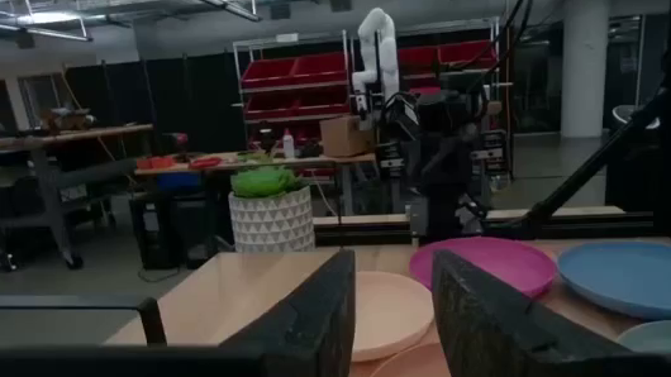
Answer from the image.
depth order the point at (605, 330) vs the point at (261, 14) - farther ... The point at (261, 14)
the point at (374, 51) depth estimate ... 2.82 metres
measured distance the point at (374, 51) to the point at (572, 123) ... 2.84 metres
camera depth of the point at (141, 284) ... 2.87 metres
